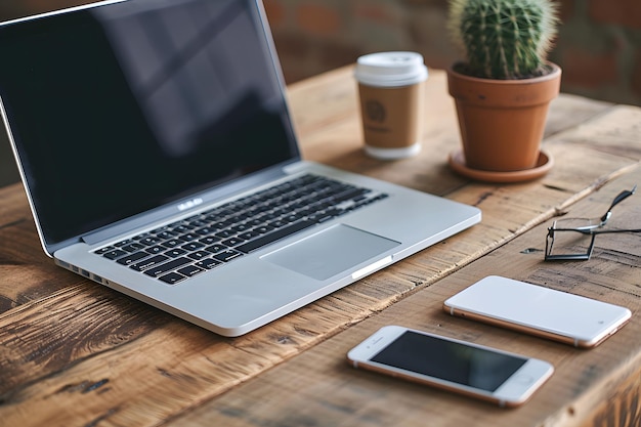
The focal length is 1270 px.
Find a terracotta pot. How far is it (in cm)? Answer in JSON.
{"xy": [503, 118], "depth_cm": 122.4}
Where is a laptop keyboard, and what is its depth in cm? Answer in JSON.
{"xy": [237, 228], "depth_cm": 112.0}
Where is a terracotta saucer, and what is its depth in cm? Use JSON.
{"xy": [501, 176], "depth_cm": 123.9}
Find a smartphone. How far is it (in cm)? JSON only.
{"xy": [452, 365], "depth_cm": 91.8}
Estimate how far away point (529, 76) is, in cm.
122.6
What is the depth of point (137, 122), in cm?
115.4
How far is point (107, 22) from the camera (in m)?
1.138
